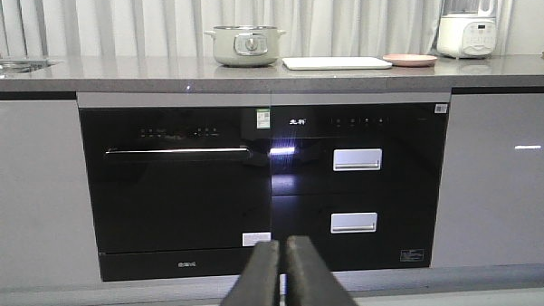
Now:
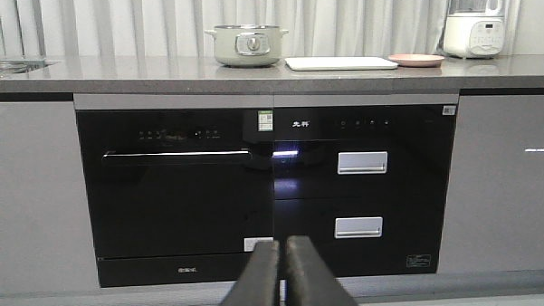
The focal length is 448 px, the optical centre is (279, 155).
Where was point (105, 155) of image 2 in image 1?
[107, 152]
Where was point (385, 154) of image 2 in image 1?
[379, 151]
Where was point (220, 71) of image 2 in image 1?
[219, 70]
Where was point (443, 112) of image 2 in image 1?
[436, 110]
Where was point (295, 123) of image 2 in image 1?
[292, 121]
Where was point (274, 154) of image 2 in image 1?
[272, 151]
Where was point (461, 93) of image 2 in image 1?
[453, 92]
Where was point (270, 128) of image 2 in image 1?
[267, 125]
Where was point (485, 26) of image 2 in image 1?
[477, 27]
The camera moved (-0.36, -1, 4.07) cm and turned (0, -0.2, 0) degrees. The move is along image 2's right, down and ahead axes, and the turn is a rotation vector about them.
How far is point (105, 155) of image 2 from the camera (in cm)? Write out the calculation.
Same point in image 1: (107, 152)
Lens distortion: small
Corrected for the turn = (107, 152) rotated by (0, 0.2, 0) degrees = (109, 152)
Parallax in x = 109 − 105 = 4 px, too small to triangulate
Depth ≈ 138.6 cm
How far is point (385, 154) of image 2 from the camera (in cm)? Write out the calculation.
Same point in image 1: (379, 151)
Lens distortion: small
Corrected for the turn = (379, 151) rotated by (0, 0.2, 0) degrees = (381, 151)
Parallax in x = 381 − 385 = -4 px, too small to triangulate
Depth ≈ 147.7 cm
